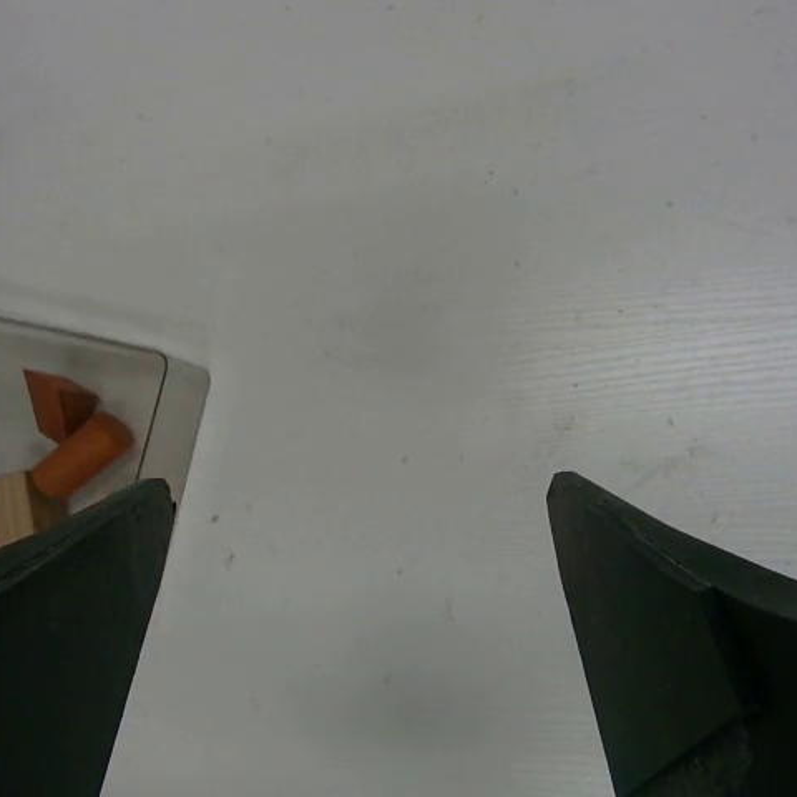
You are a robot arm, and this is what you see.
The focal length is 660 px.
Must the jaws be moved left so they line up with the reddish-brown cylinder at (103, 439)? Yes
Tool tip moves 7.7 cm along its heading. Still short of the reddish-brown cylinder at (103, 439) afterwards? Yes
